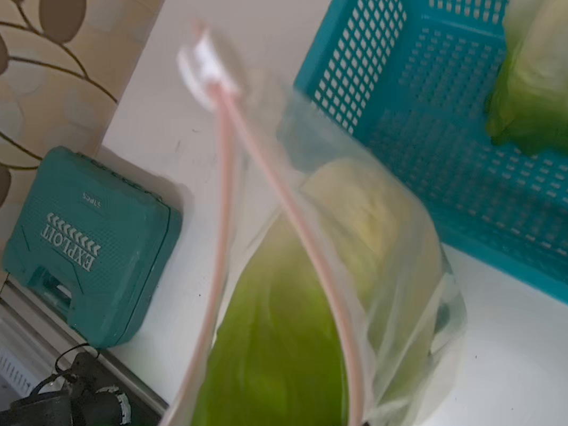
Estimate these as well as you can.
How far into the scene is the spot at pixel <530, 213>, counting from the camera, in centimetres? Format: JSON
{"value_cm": 32.5}
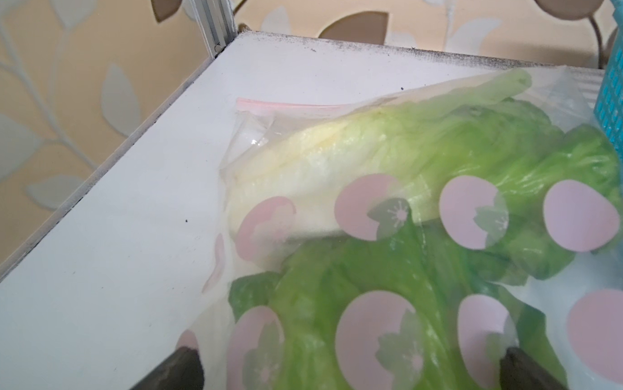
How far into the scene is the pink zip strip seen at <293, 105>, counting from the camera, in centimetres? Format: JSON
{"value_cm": 31.4}
